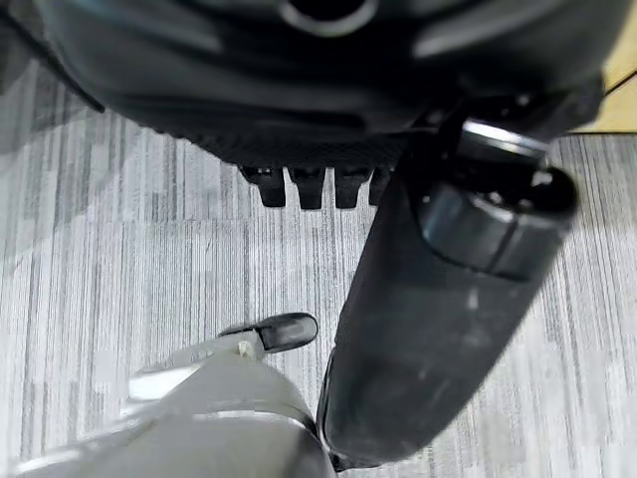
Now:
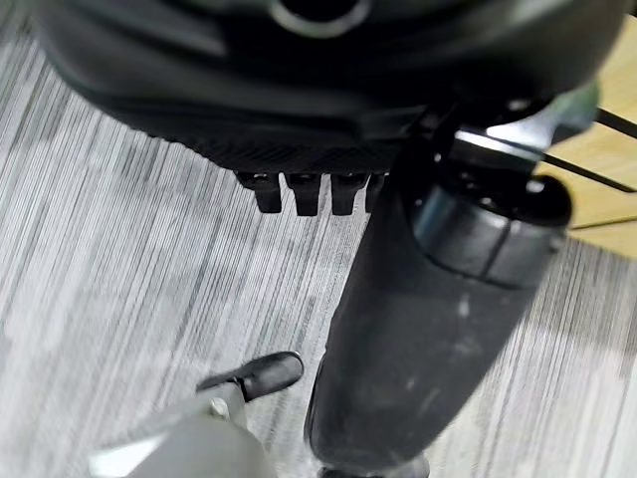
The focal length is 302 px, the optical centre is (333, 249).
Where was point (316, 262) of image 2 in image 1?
[343, 237]
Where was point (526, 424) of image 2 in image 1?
[596, 324]
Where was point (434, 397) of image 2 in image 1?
on the gripper
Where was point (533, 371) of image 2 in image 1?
[584, 272]
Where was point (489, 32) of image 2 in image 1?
on the gripper
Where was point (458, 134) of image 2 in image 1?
moved
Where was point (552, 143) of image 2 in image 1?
on the gripper
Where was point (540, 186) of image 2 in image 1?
on the gripper
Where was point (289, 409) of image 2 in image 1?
hidden
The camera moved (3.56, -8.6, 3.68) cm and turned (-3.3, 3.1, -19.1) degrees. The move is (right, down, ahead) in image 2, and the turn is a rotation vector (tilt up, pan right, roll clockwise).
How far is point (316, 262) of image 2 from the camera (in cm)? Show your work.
Same point in image 1: (343, 237)
Lens distortion: small
Without the rotation = (343, 237) rotated by (3.3, -3.1, 19.1) degrees = (333, 221)
Disparity in y = 221 - 262 = -41 px
Pixels from centre = 221 - 249 = -28 px
Depth = (focal length · move down - pixels from centre · move ahead) / disparity = (302 · (-8.6) - (-28) · 3.68) / (-41) = (-2597.2 - (-103.04)) / (-41) = -2494.16 / (-41) = 60.8 cm
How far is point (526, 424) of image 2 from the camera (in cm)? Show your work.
Same point in image 1: (596, 324)
Lens distortion: small
Without the rotation = (596, 324) rotated by (3.3, -3.1, 19.1) degrees = (531, 377)
Disparity in y = 377 - 424 = -47 px
Pixels from centre = 377 - 249 = 128 px
Depth = (focal length · move down - pixels from centre · move ahead) / disparity = (302 · (-8.6) - 128 · 3.68) / (-47) = (-2597.2 - 471.04) / (-47) = -3068.24 / (-47) = 65.3 cm
